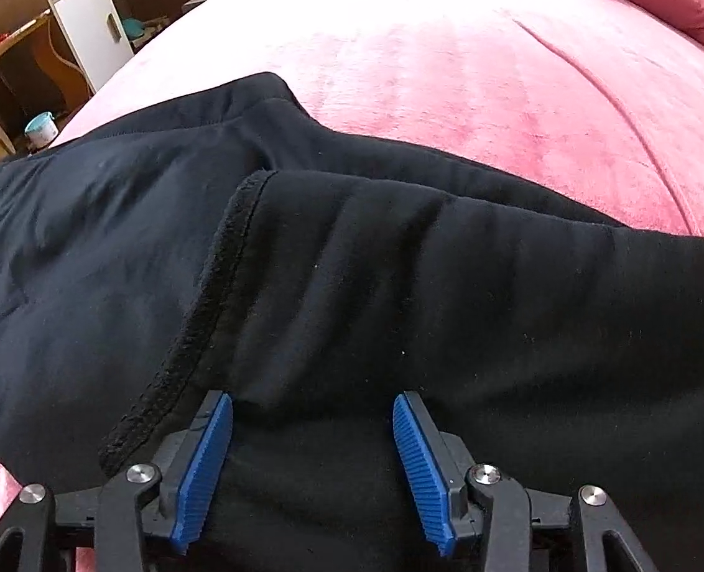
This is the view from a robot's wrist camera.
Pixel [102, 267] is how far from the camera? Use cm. About 15 centimeters.
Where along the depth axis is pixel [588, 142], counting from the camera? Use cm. About 21 centimeters.
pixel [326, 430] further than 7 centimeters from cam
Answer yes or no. Yes.
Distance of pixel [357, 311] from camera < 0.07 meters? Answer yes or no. No.
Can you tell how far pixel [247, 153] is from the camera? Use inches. About 7 inches.
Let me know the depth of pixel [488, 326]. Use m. About 0.11 meters.
